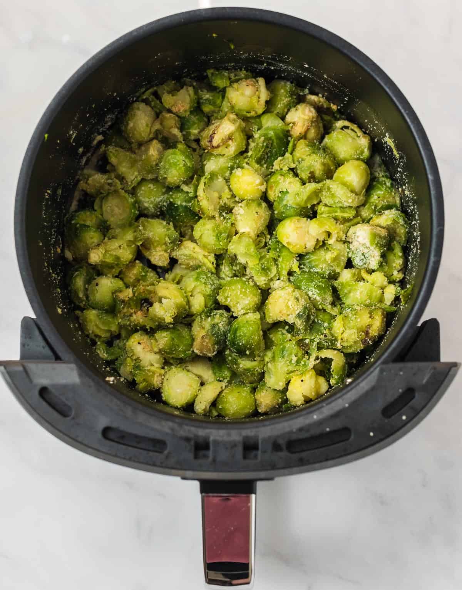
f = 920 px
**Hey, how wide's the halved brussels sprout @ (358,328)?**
25 mm

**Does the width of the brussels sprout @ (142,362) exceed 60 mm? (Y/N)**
N

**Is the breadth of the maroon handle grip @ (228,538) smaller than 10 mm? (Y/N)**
N

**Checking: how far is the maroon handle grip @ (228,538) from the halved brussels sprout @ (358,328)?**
147 mm

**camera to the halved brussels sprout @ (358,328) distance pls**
559 mm

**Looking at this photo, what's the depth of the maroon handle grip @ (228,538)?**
524 mm

